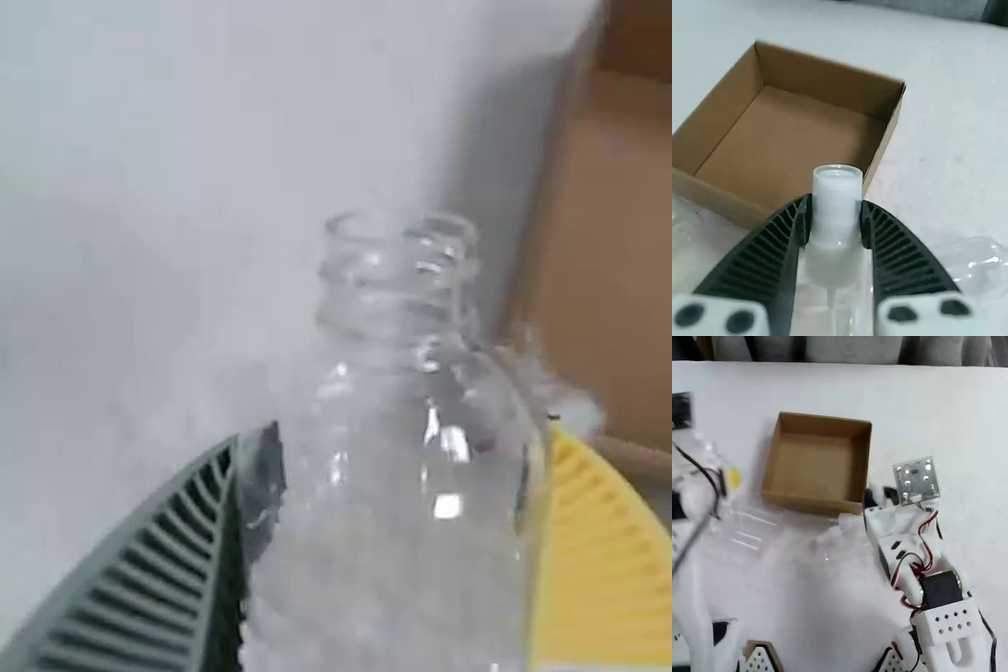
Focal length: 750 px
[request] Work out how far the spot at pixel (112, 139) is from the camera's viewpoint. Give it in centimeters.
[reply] 28.9
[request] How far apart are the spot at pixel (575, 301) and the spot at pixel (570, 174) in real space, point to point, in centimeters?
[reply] 4.9
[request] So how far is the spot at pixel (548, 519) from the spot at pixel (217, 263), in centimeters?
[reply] 17.6
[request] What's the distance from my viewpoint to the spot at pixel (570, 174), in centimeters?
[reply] 28.0
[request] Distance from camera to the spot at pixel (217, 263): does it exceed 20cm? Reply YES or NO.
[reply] YES
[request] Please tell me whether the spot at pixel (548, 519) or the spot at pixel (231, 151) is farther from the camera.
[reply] spot at pixel (231, 151)
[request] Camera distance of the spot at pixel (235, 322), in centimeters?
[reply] 27.0
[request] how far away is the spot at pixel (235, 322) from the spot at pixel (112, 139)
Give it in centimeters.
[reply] 8.7
